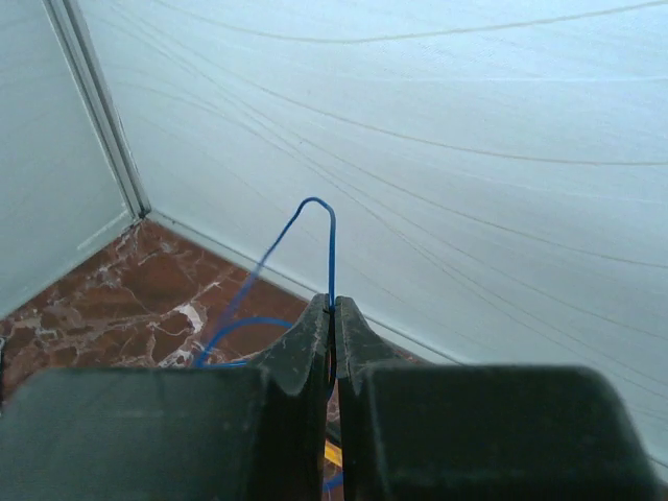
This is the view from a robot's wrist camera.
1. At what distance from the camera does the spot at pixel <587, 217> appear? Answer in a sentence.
Measured from the camera, the spot at pixel <587, 217> is 0.376 m away.
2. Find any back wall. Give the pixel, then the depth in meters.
<470, 125>, 0.378 m
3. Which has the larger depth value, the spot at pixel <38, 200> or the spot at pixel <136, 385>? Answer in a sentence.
For the spot at pixel <38, 200> versus the spot at pixel <136, 385>, the deeper object is the spot at pixel <38, 200>.
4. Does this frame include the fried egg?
no
